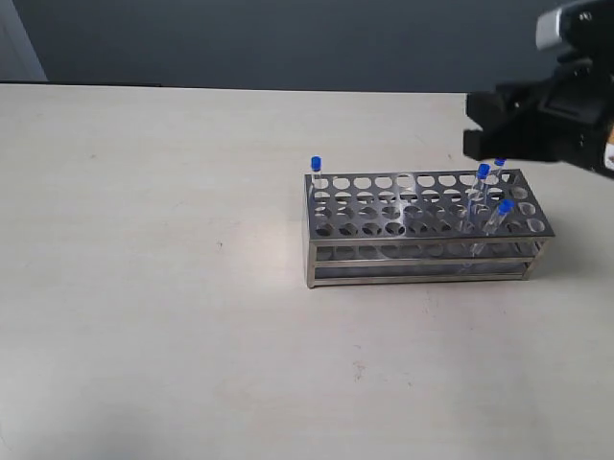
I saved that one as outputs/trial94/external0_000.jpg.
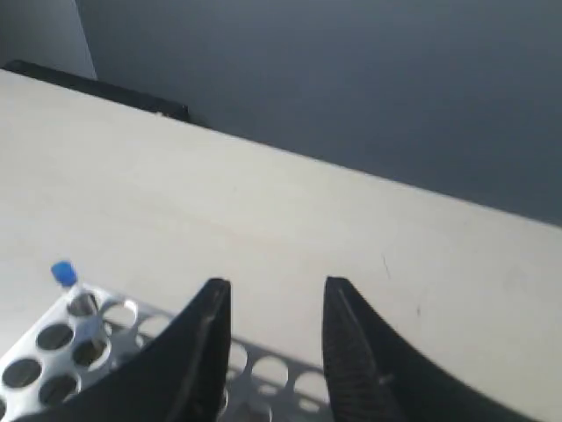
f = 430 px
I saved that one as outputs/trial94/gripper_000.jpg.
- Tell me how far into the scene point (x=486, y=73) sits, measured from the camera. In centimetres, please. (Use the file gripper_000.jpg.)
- 69.9 centimeters.
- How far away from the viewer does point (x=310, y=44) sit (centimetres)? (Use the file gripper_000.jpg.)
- 81.4 centimeters.
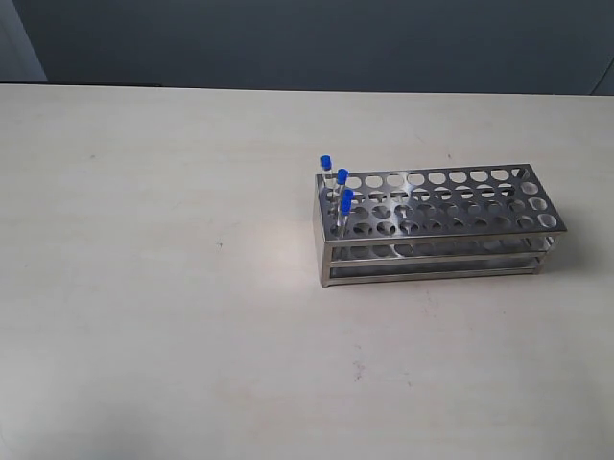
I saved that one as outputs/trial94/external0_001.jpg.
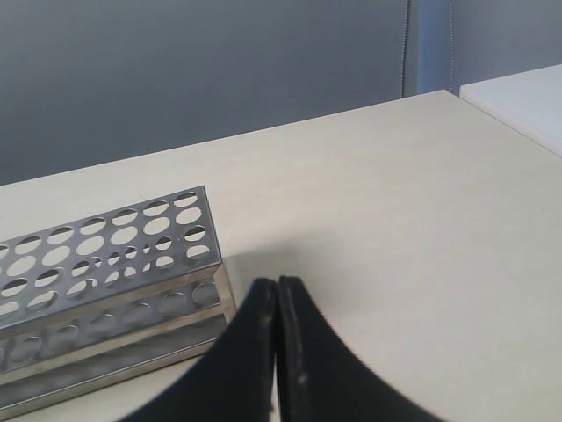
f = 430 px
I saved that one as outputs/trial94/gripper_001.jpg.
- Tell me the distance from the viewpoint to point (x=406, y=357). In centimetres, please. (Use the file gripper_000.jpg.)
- 7.9 centimeters.
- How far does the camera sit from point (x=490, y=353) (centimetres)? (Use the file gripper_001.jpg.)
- 30.5 centimeters.
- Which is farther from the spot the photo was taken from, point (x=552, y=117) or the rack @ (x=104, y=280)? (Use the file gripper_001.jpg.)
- Point (x=552, y=117).
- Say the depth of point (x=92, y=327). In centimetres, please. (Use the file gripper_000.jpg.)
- 27.7 centimeters.
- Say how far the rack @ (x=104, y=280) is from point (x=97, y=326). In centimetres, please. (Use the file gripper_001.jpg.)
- 4.0 centimeters.
